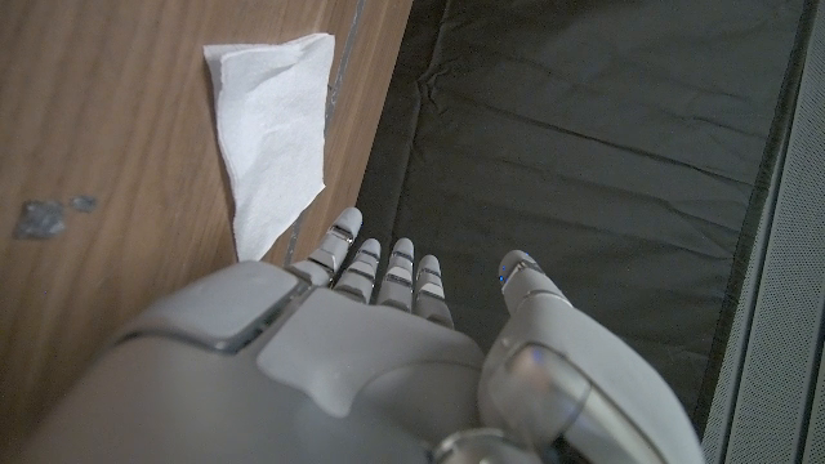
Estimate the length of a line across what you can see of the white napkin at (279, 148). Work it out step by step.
Physical size ≈ 14.7 cm
Endpoints: (268, 45), (288, 227)
Apparent size = √((288 − 268)² + (227 − 45)²) = 183 px
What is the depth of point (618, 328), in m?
0.623
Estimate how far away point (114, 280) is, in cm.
12.7
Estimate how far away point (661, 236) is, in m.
0.623
